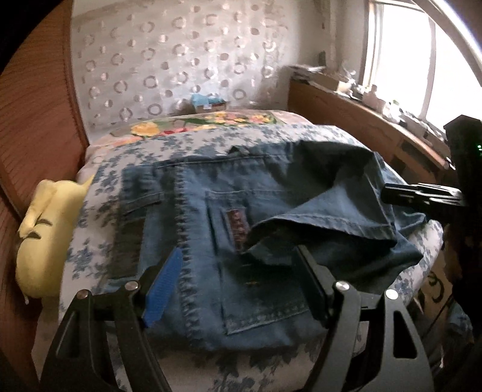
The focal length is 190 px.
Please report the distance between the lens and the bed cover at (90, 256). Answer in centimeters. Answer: About 17.1 centimeters from the camera.
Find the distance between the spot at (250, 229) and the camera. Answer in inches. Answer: 6.9 inches.
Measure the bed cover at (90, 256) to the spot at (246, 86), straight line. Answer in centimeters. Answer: My estimate is 214.9 centimeters.
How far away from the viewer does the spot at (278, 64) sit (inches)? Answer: 66.2 inches or so.
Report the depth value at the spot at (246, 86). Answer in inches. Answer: Somewhere near 71.0 inches.
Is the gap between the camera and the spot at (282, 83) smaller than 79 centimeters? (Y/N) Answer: N
